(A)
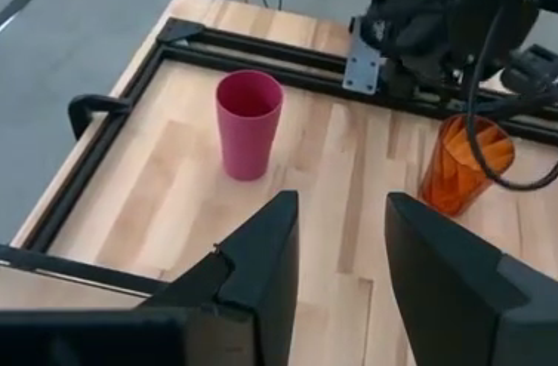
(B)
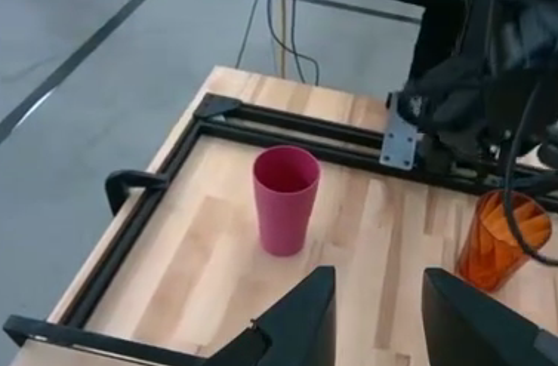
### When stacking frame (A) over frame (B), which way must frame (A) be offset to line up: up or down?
Down.

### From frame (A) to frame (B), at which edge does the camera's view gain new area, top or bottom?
Top.

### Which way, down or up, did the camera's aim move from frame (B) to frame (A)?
Down.

